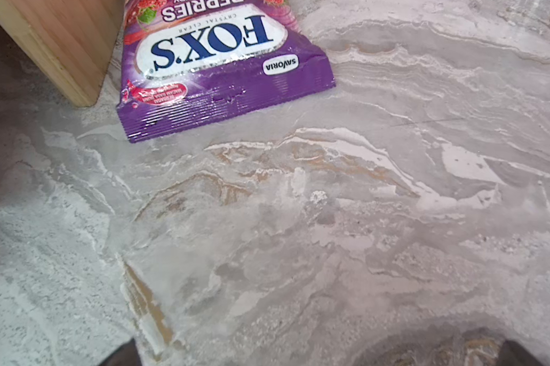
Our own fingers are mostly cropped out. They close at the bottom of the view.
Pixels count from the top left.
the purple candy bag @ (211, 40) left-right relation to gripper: left
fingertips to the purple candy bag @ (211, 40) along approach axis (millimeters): 173
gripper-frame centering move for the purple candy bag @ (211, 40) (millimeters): left by 66, up by 49
